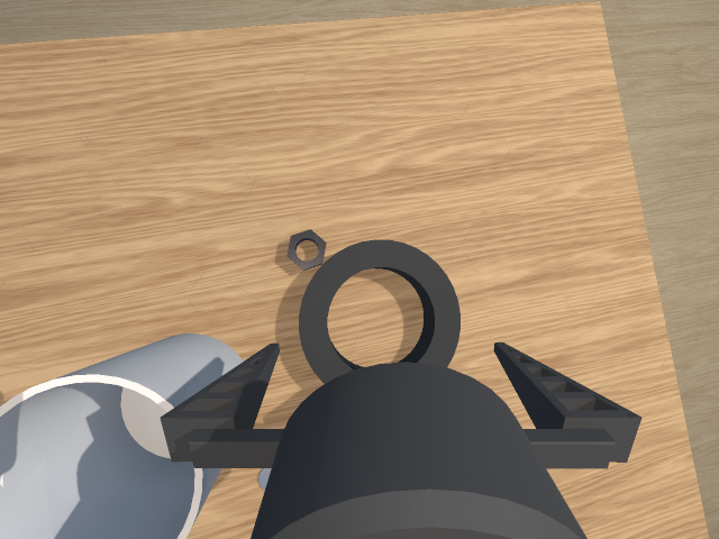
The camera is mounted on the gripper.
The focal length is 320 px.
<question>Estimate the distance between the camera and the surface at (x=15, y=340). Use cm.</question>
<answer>21.4</answer>
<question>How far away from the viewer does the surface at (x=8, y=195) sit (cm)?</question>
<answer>21.7</answer>
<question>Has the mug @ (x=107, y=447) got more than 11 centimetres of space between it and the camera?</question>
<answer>Yes.</answer>
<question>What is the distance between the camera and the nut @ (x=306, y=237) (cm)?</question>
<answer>22.9</answer>
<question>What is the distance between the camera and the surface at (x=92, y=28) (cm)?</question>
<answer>85.3</answer>
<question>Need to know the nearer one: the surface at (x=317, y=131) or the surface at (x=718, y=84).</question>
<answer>surface at (x=317, y=131)</answer>
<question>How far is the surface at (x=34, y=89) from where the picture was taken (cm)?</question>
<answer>22.2</answer>
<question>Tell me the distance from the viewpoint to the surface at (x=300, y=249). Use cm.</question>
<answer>24.2</answer>
